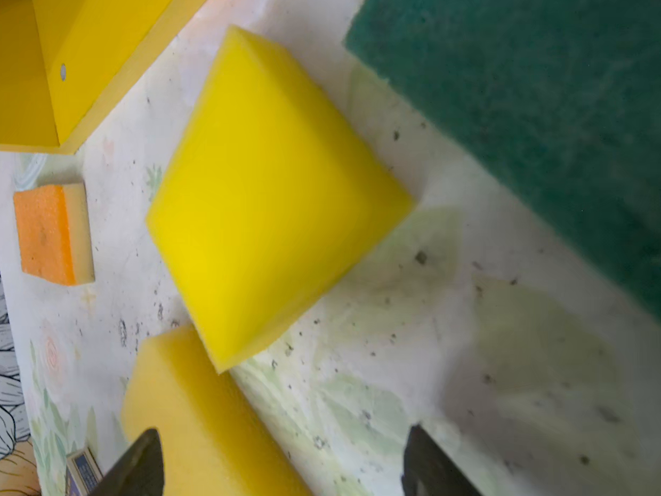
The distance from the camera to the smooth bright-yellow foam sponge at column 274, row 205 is 100 millimeters.
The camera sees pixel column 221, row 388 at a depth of 155 millimeters.
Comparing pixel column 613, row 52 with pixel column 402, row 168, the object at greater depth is pixel column 402, row 168.
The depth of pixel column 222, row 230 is 115 millimeters.
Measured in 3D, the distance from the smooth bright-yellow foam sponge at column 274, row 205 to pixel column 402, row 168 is 38 millimeters.
